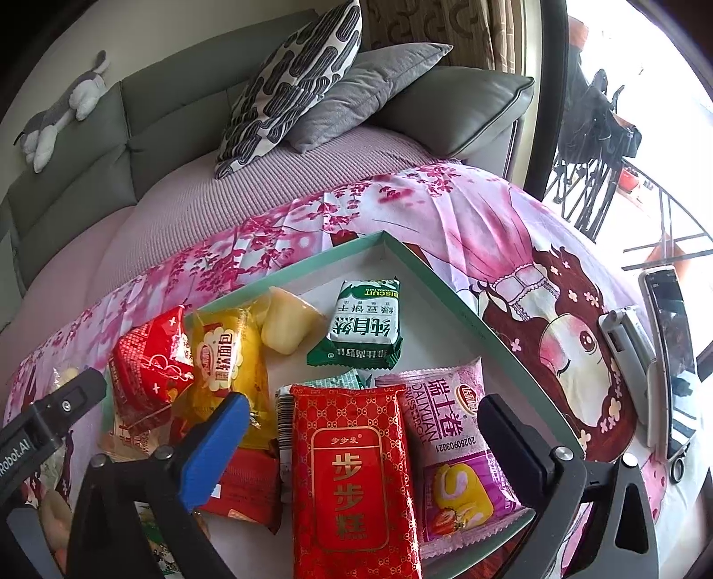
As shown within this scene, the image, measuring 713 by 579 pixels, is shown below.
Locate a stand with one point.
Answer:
(636,364)

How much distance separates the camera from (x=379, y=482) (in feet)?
0.333

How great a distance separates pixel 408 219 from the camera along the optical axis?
28.2cm

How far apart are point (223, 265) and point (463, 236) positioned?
0.832ft

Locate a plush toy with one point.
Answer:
[62, 111]

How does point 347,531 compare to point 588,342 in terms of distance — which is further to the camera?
point 588,342

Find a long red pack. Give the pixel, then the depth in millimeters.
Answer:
(351, 467), 106 millimeters

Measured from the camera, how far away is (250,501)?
106mm

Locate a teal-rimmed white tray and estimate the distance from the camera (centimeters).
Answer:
(436,290), 19.3 centimeters

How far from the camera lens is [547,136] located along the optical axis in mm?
621

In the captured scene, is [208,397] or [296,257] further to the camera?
[296,257]

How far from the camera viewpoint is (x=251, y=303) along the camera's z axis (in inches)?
6.96

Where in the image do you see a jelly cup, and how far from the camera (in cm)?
[290, 324], 17.4 cm

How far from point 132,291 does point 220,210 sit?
17.4 cm

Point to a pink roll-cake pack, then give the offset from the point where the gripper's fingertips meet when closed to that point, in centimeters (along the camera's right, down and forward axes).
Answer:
(454,445), offset (4.1, 2.2, -2.1)

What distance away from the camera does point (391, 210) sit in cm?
29.6

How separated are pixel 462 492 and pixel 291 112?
531 millimetres

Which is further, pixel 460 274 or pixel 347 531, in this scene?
pixel 460 274

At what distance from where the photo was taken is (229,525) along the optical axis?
0.116 metres

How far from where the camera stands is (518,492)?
0.064 m

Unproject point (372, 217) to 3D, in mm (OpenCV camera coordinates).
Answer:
(12, -108, 292)

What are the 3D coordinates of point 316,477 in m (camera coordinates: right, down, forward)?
(-0.020, 0.071, 0.104)

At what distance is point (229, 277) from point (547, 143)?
101.8 cm
